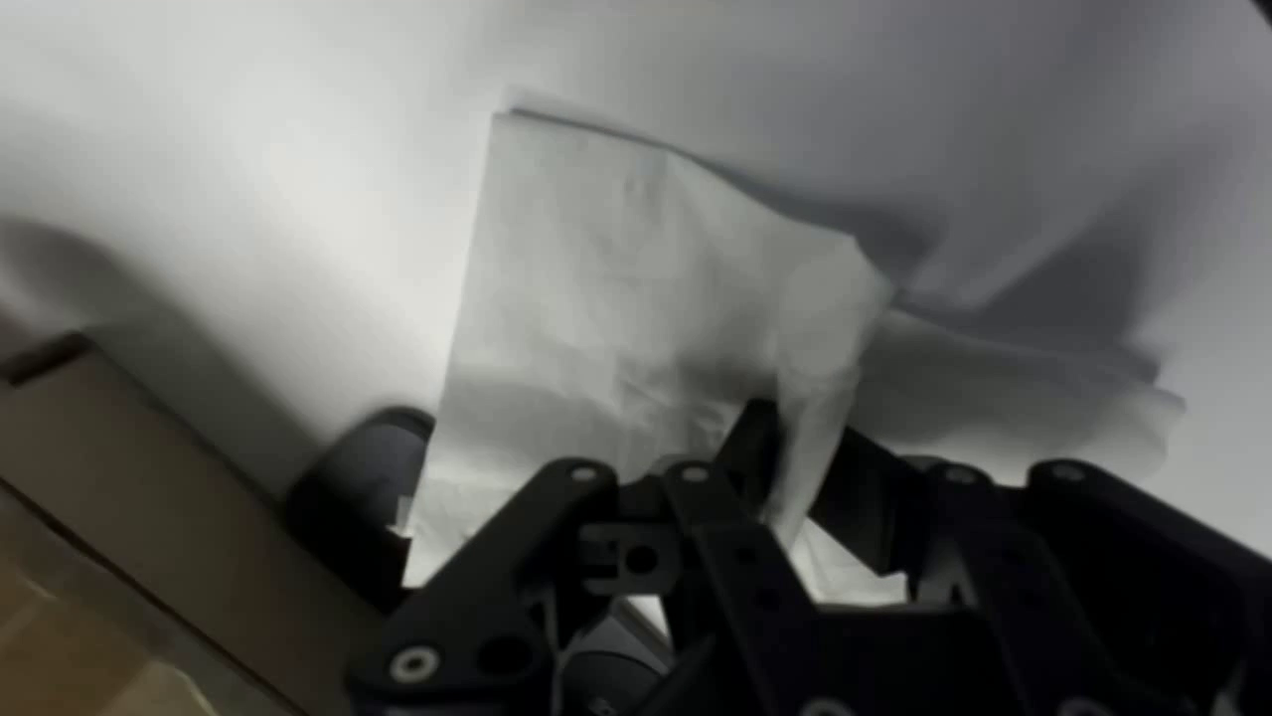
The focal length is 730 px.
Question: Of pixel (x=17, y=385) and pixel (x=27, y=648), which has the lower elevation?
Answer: Pixel (x=17, y=385) is lower.

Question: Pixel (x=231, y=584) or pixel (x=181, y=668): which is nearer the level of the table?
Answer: Pixel (x=231, y=584) is lower.

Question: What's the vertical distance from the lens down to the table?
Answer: The camera is at 15.0 cm.

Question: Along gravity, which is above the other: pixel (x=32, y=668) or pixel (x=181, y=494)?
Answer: Pixel (x=32, y=668) is higher.

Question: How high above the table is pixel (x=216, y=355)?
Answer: Its height is 0.0 cm.

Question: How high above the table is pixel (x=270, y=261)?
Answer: It's 0.0 cm up.

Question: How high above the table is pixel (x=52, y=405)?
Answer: It's 2.2 cm up.

